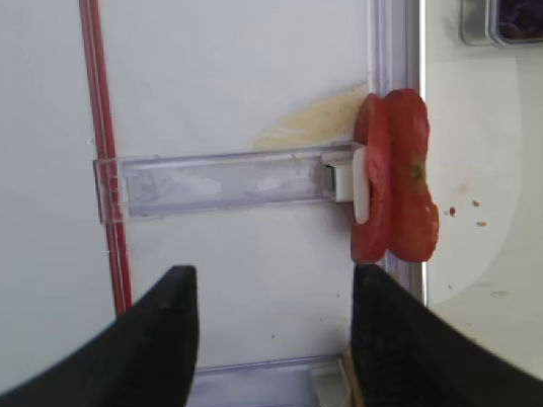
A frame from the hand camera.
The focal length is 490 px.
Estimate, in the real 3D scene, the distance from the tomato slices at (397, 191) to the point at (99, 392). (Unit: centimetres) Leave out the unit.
20.9
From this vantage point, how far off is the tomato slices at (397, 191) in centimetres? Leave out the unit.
25.5
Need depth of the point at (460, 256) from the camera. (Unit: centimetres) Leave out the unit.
31.9
